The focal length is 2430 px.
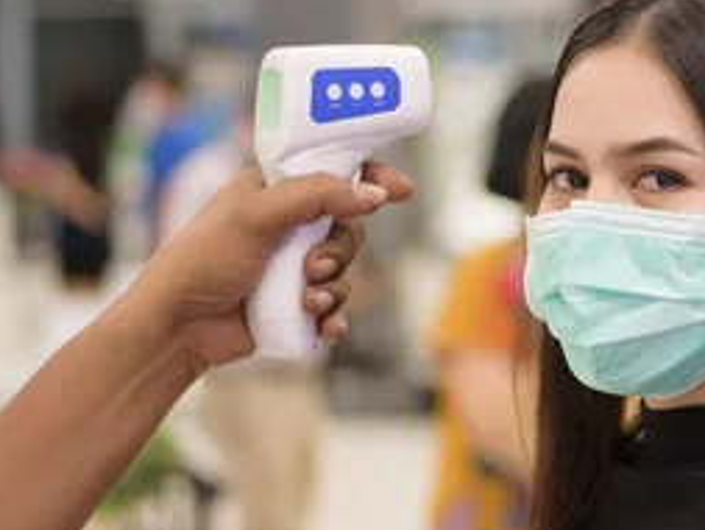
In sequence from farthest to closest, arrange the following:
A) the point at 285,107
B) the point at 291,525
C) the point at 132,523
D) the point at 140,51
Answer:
the point at 140,51 → the point at 132,523 → the point at 291,525 → the point at 285,107

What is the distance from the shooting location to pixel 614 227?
1.91 m

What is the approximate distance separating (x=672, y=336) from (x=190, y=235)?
391 millimetres

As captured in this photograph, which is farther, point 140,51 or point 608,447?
point 140,51

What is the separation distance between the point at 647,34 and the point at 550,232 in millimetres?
190

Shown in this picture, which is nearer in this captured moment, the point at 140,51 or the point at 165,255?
the point at 165,255

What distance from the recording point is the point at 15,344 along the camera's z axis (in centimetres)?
1691

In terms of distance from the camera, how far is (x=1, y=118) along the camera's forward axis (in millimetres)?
31047

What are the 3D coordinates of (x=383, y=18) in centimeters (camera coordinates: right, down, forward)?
(15, -122, 1209)

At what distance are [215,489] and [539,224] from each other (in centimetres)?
537

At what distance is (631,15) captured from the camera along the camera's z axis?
1925 millimetres

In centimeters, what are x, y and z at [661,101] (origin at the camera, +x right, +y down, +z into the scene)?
(24, -13, 185)

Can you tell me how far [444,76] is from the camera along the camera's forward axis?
26.3m

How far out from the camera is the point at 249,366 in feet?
20.3

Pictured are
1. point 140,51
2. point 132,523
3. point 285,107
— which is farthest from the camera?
point 140,51

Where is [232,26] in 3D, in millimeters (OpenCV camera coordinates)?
(-1496, -2986, 30730)

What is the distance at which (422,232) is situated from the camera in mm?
17900

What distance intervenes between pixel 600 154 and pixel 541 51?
27.7 m

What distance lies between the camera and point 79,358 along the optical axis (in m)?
1.85

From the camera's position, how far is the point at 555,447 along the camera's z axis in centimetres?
214

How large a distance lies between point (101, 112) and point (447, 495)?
8471 mm

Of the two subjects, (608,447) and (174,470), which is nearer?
(608,447)

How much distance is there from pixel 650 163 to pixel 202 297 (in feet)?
1.19
